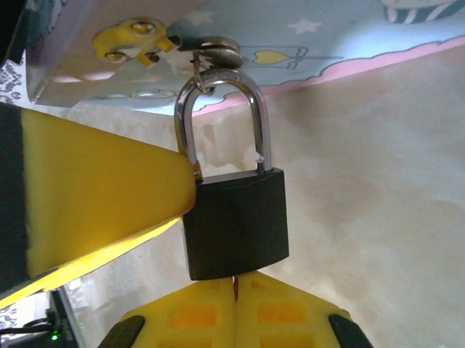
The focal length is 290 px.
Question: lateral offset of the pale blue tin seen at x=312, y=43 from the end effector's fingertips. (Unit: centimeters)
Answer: Close to 1.9 cm to the right.

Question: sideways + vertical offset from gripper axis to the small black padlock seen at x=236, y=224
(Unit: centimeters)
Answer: Slide 0.0 cm to the right and 2.5 cm up.

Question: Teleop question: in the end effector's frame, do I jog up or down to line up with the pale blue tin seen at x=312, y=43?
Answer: In the end effector's frame, the vertical direction toward the pale blue tin seen at x=312, y=43 is up.

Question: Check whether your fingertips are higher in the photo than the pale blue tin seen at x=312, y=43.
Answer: No.

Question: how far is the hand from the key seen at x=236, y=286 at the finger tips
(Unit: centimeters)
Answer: Roughly 1.5 cm.

